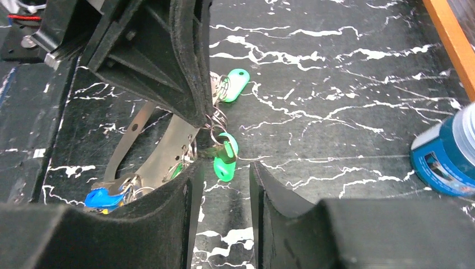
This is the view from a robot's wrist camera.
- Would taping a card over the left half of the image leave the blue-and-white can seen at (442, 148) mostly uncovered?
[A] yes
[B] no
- [A] yes
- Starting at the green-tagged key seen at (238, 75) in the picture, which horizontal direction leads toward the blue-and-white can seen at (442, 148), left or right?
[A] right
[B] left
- [A] right
